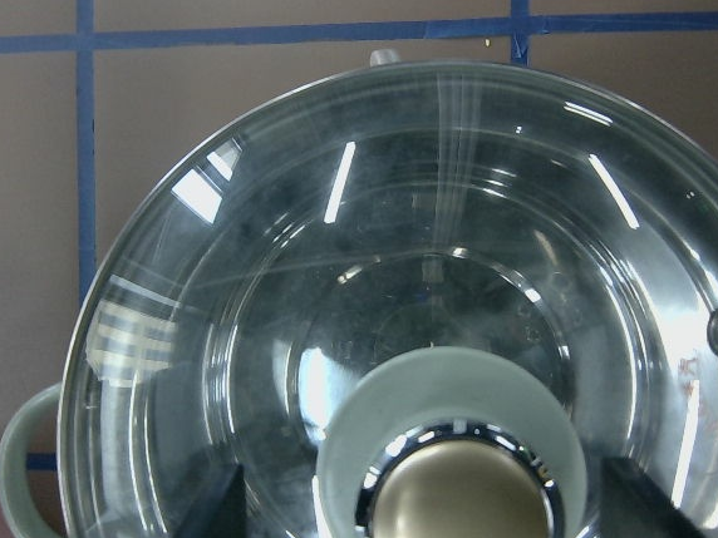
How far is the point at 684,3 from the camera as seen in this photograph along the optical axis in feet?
0.973

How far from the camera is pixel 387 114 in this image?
194 millimetres

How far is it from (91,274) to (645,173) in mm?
285

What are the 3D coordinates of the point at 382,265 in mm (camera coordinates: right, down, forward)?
(11, -2, 269)

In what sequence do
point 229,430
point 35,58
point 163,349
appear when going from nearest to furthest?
point 163,349, point 229,430, point 35,58

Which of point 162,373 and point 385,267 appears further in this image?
point 385,267

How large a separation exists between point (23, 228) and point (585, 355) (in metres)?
0.306

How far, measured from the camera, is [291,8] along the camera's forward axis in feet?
1.036

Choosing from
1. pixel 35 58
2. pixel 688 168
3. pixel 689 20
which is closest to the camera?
pixel 688 168

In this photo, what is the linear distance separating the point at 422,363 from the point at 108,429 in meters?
0.115

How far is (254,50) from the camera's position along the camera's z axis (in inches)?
12.53

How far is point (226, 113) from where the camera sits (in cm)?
32.1

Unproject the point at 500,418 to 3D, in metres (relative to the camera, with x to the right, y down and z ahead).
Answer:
(0.034, 0.035, 0.138)

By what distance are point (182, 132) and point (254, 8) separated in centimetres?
7.9

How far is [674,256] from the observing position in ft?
0.654

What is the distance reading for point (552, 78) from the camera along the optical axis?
0.588 feet

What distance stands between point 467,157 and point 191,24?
0.634 ft

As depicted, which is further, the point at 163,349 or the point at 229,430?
the point at 229,430

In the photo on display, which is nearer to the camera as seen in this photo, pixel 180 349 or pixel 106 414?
pixel 106 414

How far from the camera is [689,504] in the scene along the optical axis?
201mm

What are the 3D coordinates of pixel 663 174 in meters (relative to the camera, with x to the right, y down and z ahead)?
(0.099, -0.031, 0.185)

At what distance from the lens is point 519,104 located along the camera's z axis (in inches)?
7.40
